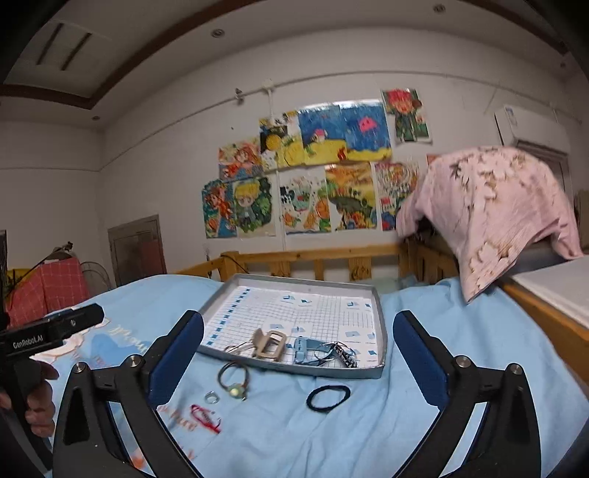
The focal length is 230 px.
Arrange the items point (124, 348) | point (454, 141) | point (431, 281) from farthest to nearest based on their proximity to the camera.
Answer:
1. point (454, 141)
2. point (431, 281)
3. point (124, 348)

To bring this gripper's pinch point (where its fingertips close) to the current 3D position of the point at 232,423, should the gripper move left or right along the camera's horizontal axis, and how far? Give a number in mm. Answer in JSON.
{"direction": "left", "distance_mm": 80}

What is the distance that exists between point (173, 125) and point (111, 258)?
1514 millimetres

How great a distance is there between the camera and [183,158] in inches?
55.28

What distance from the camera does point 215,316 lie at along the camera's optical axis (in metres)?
0.445

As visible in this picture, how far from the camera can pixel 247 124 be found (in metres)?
1.256

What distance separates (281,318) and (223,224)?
1075mm

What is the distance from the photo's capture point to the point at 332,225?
121.9cm

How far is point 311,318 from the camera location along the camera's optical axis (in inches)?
17.40

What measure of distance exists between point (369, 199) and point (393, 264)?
14.57 inches

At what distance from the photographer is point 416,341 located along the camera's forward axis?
7.7 cm

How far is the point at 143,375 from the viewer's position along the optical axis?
2.11 inches

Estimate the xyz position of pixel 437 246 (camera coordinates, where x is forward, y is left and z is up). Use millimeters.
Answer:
(785, -566, 5)

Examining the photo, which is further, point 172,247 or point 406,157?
point 172,247

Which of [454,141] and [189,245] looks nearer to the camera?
[454,141]

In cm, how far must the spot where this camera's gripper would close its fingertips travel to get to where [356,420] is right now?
19.0

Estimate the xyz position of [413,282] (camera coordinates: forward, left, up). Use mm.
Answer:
(999, -574, -169)

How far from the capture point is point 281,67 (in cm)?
114.1

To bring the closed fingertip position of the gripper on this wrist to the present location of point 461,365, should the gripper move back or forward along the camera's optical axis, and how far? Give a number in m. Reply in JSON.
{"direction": "back", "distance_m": 0.074}

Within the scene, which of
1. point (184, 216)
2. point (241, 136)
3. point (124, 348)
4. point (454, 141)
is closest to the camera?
point (124, 348)

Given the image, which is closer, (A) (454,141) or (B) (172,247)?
(A) (454,141)

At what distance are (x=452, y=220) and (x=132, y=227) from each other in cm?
219.9

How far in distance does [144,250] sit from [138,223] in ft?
0.809

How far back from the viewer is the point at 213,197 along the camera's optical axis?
4.519ft

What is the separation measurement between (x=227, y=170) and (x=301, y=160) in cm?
48.1

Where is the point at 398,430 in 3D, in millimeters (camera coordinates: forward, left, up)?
(159, -105, -189)

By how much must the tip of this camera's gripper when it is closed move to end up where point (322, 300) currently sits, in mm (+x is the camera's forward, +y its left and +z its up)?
(374, -58, -83)
